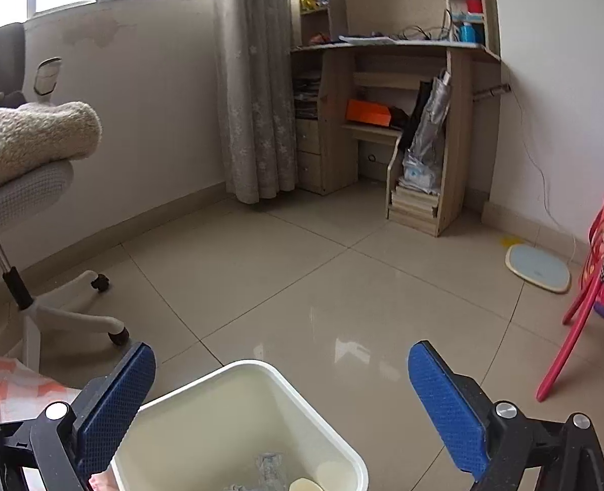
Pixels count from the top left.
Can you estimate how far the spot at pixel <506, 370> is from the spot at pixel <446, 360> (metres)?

Straight line: 0.164 metres.

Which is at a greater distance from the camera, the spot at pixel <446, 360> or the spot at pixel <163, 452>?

The spot at pixel <446, 360> is the farther one.

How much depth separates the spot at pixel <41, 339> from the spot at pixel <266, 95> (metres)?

Roughly 0.482 metres farther from the camera.

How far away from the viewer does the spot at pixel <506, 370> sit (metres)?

0.585 metres from the camera.

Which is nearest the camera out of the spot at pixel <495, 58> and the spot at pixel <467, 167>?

Going with the spot at pixel <495, 58>.

